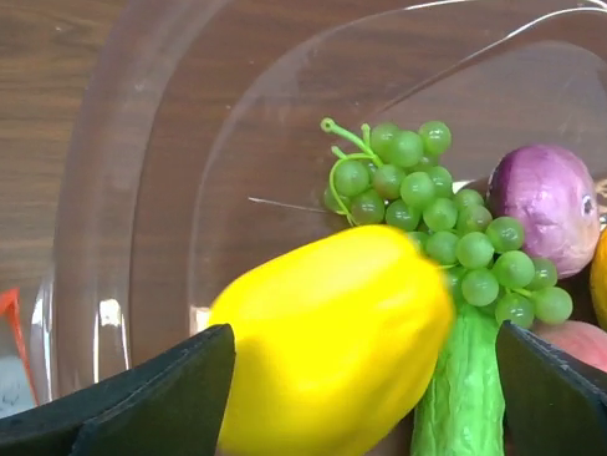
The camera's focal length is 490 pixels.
Prompt: If the two objects were actually the same size, which would look smaller in the image, the glossy yellow plastic pepper at (340,322) or the purple onion?
Response: The purple onion.

Prompt: Discarding the one that sits lower in the picture, which of the purple onion or the glossy yellow plastic pepper at (340,322) is kept?
Response: The purple onion.

Prompt: Placing a thin print of this photo face down on a lightbox and looking down through the paper, which side would the purple onion appear on: left or right?
Response: Left.

Prompt: Numbering the items starting from the image's right edge, which gets number 1, the purple onion or the glossy yellow plastic pepper at (340,322)?
Response: The purple onion.

